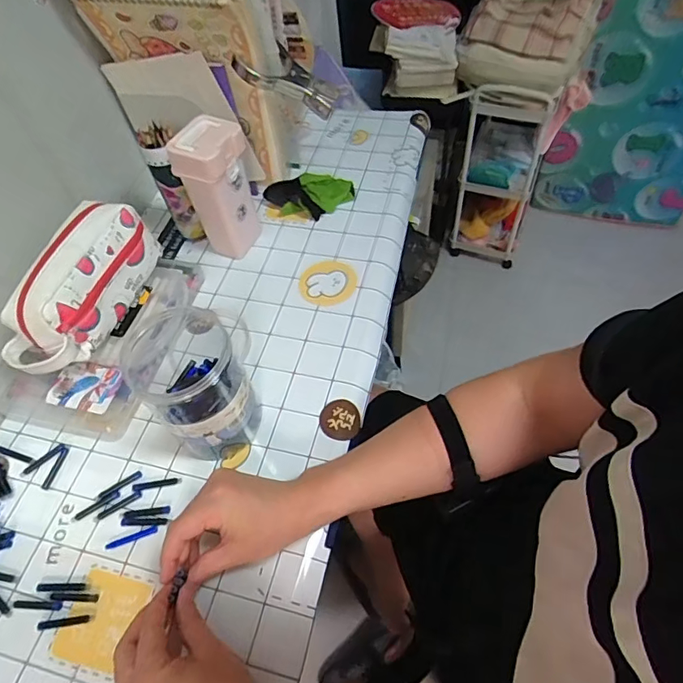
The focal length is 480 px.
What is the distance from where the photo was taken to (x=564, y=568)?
34.1 centimetres

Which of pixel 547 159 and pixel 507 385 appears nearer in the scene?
pixel 507 385

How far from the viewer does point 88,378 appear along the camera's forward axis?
22.54 inches

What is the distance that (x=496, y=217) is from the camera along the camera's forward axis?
1.665 metres

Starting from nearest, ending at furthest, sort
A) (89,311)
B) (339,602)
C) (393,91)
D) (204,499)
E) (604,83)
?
(204,499), (89,311), (339,602), (393,91), (604,83)

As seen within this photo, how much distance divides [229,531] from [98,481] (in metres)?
0.202

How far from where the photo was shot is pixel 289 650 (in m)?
0.430

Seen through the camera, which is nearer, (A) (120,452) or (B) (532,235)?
(A) (120,452)

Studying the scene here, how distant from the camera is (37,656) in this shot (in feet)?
1.431

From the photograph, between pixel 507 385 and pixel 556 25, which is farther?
pixel 556 25

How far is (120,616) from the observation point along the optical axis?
1.472 feet

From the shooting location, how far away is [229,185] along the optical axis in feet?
2.013

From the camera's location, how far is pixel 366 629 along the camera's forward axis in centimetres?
107.1

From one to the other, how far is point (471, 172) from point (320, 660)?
1.367m

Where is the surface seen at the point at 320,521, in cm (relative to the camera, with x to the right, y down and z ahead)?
(-2.0, 16.5, 44.1)

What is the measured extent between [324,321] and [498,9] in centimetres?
107.4

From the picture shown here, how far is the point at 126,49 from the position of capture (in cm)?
62.8

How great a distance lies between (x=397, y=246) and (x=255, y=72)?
0.979 feet

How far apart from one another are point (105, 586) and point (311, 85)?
65.0 cm

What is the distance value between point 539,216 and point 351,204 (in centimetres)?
125.4

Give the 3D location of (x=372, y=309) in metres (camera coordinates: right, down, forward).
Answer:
(0.042, -0.043, 0.642)

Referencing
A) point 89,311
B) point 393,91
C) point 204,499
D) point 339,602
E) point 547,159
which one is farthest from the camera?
point 547,159

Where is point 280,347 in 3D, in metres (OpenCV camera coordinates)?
(-0.078, 0.008, 0.614)
